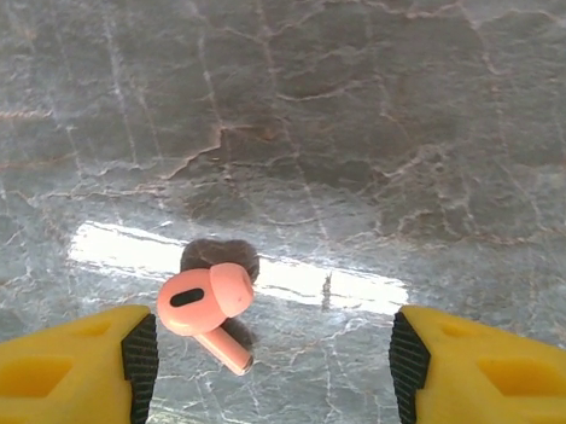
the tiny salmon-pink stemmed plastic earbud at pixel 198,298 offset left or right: left by 2 centimeters
